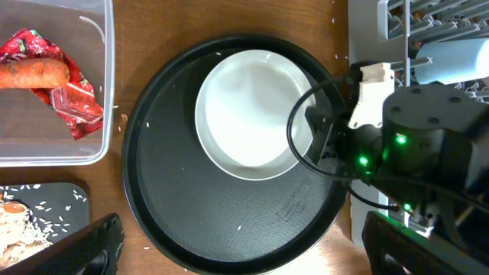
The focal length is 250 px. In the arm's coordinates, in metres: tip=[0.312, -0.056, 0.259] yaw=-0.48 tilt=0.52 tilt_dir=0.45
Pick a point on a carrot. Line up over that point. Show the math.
Carrot: pixel (41, 72)
Where the gripper would land: (183, 152)
Offset right in the picture ~ -0.152 m
Offset up in the picture ~ 0.095 m
Picture right, in the arm's axes = (cos(yaw), sin(yaw)) = (cos(-0.48), sin(-0.48)) = (0.887, -0.462)
Picture up, in the arm's axes = (-sin(yaw), cos(yaw)) = (0.462, 0.887)
Move = offset right * picture right + offset up * picture up = -0.152 * (0.887, -0.462) + 0.095 * (0.462, 0.887) = (-0.091, 0.154) m
New position = tip + move = (0.312, -0.056) + (-0.091, 0.154) = (0.221, 0.098) m
Distance to move = sqrt((-0.091)**2 + 0.154**2) = 0.179 m
Lined up before moving (within 0.02 m)? 0.179 >= 0.02, so no
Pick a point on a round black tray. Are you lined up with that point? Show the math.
Round black tray: pixel (230, 225)
Where the gripper would land: (183, 152)
Offset right in the picture ~ 0.069 m
Offset up in the picture ~ -0.114 m
Picture right, in the arm's axes = (cos(yaw), sin(yaw)) = (cos(-0.48), sin(-0.48)) = (0.887, -0.462)
Picture up, in the arm's axes = (-sin(yaw), cos(yaw)) = (0.462, 0.887)
Move = offset right * picture right + offset up * picture up = 0.069 * (0.887, -0.462) + (-0.114) * (0.462, 0.887) = (0.009, -0.133) m
New position = tip + move = (0.312, -0.056) + (0.009, -0.133) = (0.321, -0.189) m
Distance to move = sqrt(0.009**2 + (-0.133)**2) = 0.133 m
Lined up (within 0.02 m)? 0.133 >= 0.02, so no
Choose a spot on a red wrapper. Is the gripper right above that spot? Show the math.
Red wrapper: pixel (70, 99)
Where the gripper would land: (183, 152)
Offset right in the picture ~ -0.131 m
Offset up in the picture ~ 0.068 m
Picture right, in the arm's axes = (cos(yaw), sin(yaw)) = (cos(-0.48), sin(-0.48)) = (0.887, -0.462)
Picture up, in the arm's axes = (-sin(yaw), cos(yaw)) = (0.462, 0.887)
Move = offset right * picture right + offset up * picture up = -0.131 * (0.887, -0.462) + 0.068 * (0.462, 0.887) = (-0.085, 0.121) m
New position = tip + move = (0.312, -0.056) + (-0.085, 0.121) = (0.227, 0.065) m
Distance to move = sqrt((-0.085)**2 + 0.121**2) = 0.148 m
Lined up (within 0.02 m)? 0.148 >= 0.02, so no
